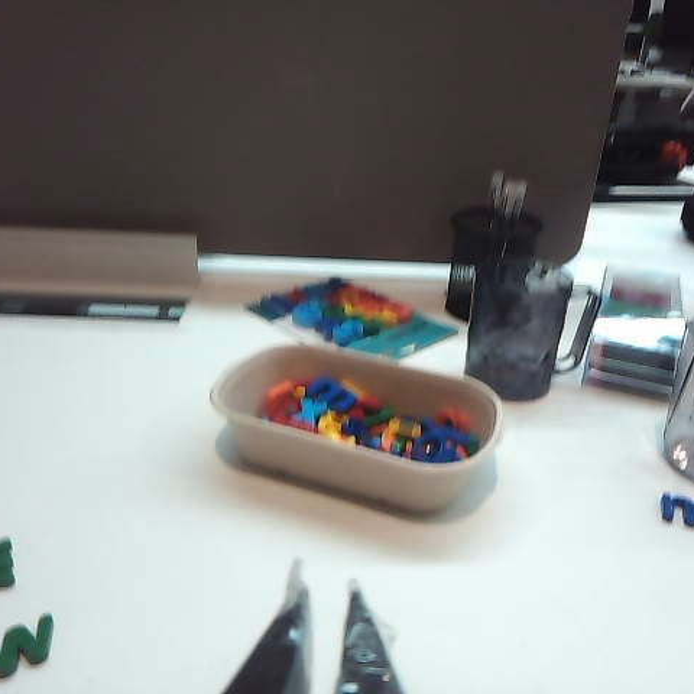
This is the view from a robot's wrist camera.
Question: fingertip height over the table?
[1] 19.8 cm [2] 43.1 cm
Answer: 1

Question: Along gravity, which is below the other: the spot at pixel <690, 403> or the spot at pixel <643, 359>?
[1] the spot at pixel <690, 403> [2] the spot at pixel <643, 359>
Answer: 2

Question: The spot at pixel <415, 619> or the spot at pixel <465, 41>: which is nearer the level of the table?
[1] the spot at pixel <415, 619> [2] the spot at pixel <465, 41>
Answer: 1

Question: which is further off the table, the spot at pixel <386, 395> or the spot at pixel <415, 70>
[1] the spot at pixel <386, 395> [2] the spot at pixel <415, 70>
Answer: 2

